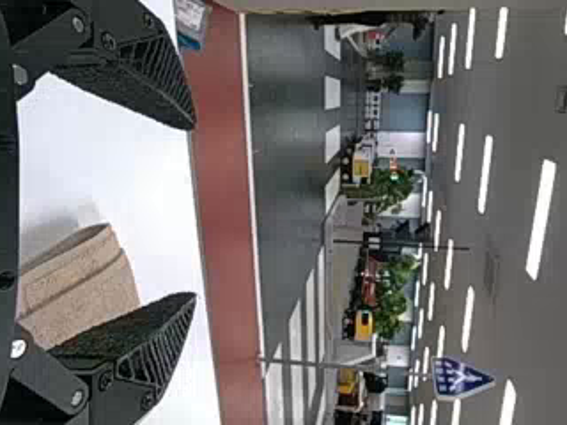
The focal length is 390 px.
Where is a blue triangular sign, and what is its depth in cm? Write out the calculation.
Position in the image: (461, 381)
Opposite edges: (433, 378), (493, 378)
Apparent span = 493 − 433 = 60 px
Physical span ≈ 49.0 cm
Distance from the camera = focal length × physical span / apparent span = 390 × 49.0 / 60 = 318.5 cm
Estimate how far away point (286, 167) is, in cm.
421.7
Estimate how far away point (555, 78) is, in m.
3.80
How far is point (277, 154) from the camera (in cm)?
389.8
